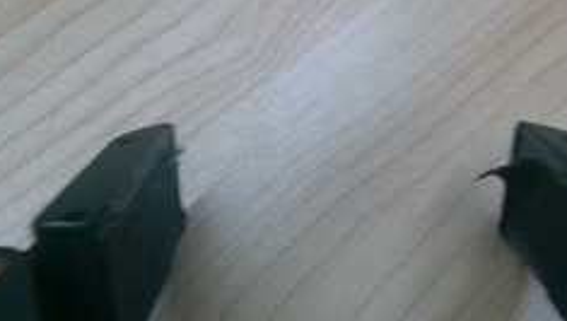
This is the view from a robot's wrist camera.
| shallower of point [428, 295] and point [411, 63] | point [428, 295] |
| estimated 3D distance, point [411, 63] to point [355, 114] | 2.0 centimetres |
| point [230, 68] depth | 12.4 centimetres |
